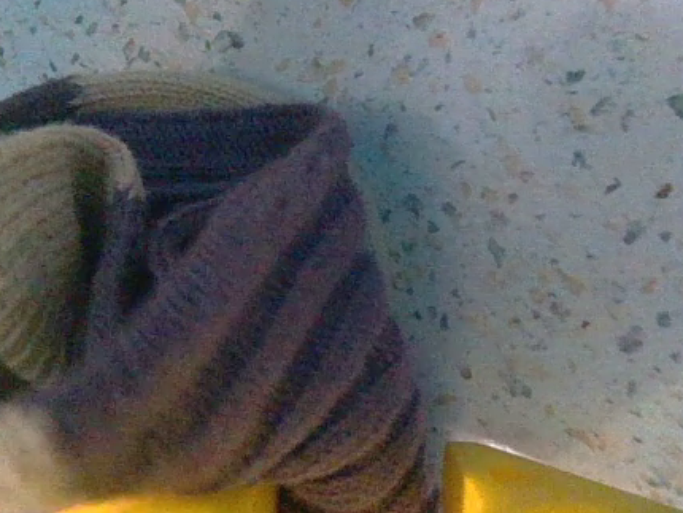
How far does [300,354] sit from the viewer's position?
79 mm

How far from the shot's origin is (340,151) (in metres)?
0.088

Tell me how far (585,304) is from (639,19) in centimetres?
4.0

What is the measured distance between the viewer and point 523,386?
0.099 m

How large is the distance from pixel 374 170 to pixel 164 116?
34 mm

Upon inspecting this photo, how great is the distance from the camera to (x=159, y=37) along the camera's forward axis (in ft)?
0.360

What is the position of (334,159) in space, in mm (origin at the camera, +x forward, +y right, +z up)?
(86, -1, 14)

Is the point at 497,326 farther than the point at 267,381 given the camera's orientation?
Yes

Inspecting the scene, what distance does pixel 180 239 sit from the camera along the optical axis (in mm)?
83

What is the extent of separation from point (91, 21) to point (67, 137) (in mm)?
48

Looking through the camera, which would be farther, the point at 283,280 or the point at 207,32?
the point at 207,32

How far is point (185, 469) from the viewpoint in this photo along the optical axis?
0.238ft

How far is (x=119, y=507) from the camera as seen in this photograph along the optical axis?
7.2cm

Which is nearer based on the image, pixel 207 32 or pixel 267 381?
pixel 267 381

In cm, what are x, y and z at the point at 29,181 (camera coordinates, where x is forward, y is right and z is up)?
(7.6, -3.8, 0.9)

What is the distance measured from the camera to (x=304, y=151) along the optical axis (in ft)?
0.276

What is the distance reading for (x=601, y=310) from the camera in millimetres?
92

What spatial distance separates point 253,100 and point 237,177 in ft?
0.053

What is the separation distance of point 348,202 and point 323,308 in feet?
0.053

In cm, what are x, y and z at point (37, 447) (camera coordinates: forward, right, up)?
(6.4, -3.1, -2.0)

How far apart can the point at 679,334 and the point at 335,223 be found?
2.04 inches
